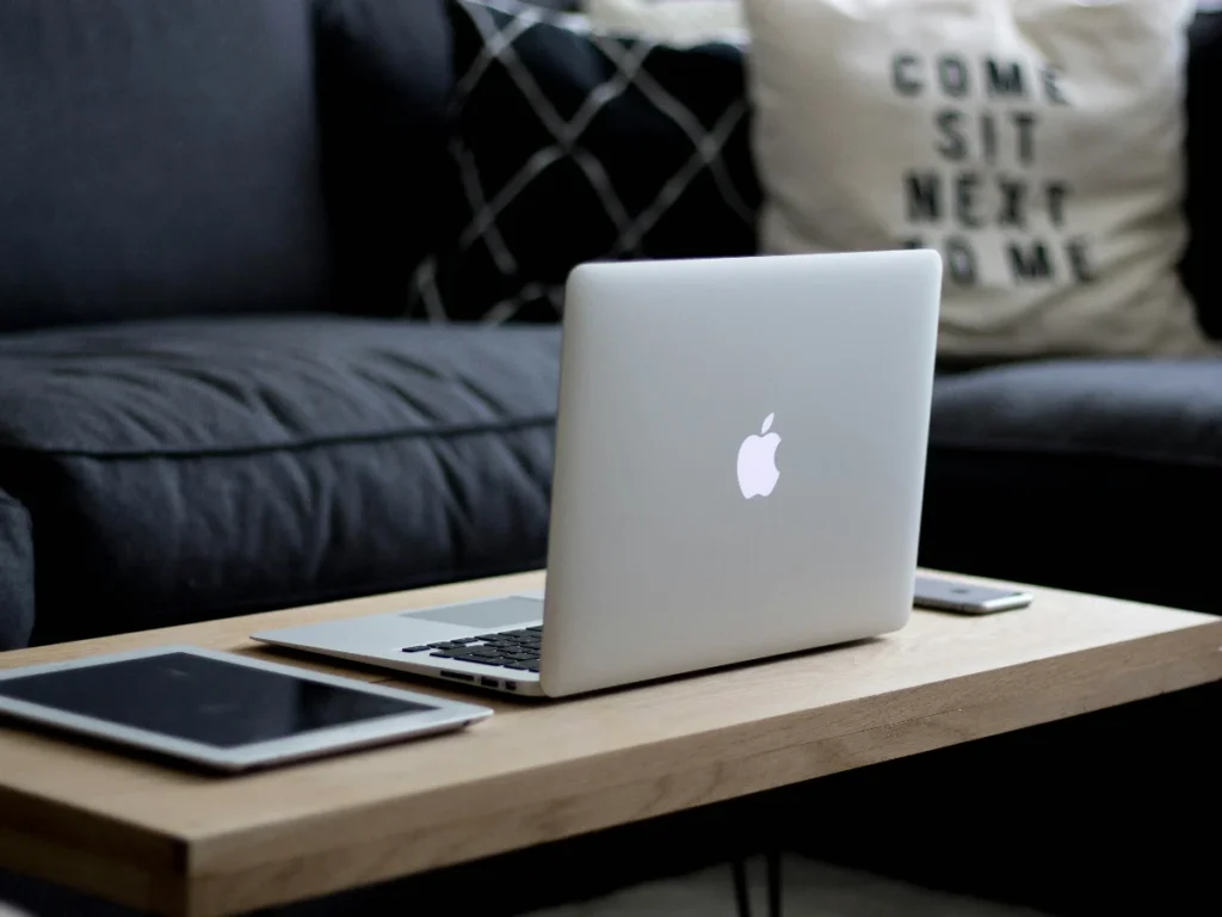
From the camera's viewpoint, the closer of the smartphone at pixel (967, 597) and the apple logo at pixel (759, 462) is the apple logo.
At its longest, the laptop at pixel (708, 480) measures roughly 1.0 ft.
